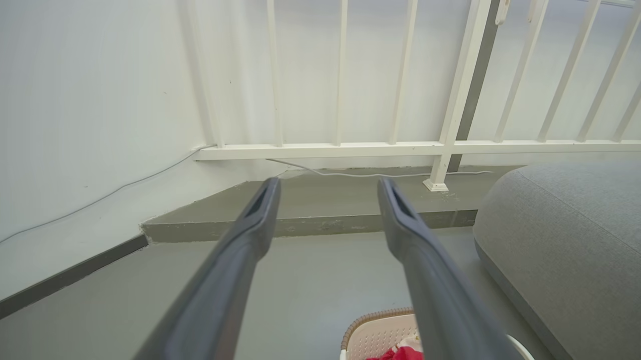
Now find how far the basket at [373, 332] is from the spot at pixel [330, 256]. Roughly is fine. 30 cm
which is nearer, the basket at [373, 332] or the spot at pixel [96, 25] the basket at [373, 332]
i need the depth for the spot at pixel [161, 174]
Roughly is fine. 71 cm
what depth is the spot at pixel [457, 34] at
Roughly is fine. 91 cm
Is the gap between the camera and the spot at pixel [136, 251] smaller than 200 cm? yes
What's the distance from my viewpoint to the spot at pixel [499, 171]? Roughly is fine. 106 cm
